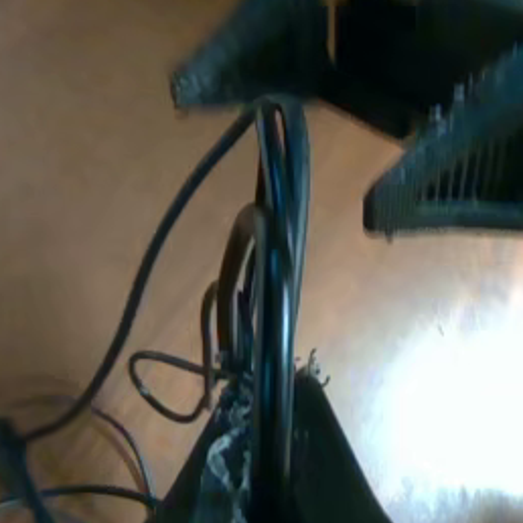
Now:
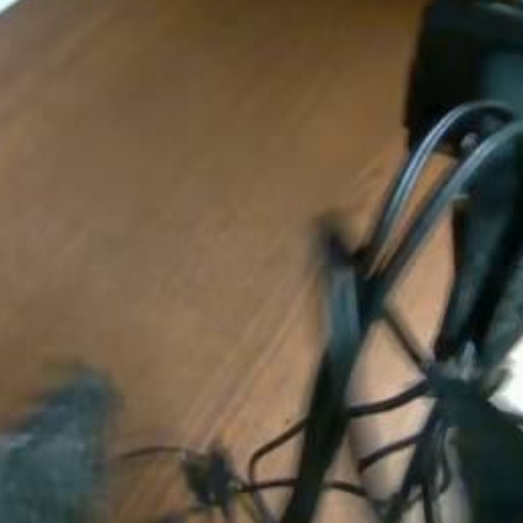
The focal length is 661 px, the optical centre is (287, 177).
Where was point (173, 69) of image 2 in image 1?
[107, 21]
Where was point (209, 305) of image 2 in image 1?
[129, 262]
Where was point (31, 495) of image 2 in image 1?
on the gripper
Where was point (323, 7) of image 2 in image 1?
out of view
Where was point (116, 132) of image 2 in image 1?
[43, 78]
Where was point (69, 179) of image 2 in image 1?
out of view
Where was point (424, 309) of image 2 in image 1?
[341, 282]
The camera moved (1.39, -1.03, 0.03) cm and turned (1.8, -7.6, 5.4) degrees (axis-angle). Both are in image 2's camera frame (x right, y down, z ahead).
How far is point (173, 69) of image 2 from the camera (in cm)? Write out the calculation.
In image 1: (107, 21)
Lens distortion: small
Without the rotation = (107, 21) rotated by (-1.8, 7.6, -5.4) degrees = (187, 60)
Shift in x = 187 - 173 = 14 px
Pixels from centre = 187 - 287 = -100 px
Depth = (focal length * move right - pixels from centre * move ahead) / shift = (661 * 1.39 - (-100) * 0.03) / 14 = (918.79 - (-3)) / 14 = 921.79 / 14 = 65.8 cm
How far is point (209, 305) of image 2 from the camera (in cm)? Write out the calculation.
In image 1: (129, 262)
Lens distortion: small
Without the rotation = (129, 262) rotated by (-1.8, 7.6, -5.4) degrees = (228, 291)
Shift in x = 228 - 209 = 19 px
Pixels from centre = 228 - 287 = -59 px
Depth = (focal length * move right - pixels from centre * move ahead) / shift = (661 * 1.39 - (-59) * 0.03) / 19 = (918.79 - (-1.77)) / 19 = 920.56 / 19 = 48.5 cm
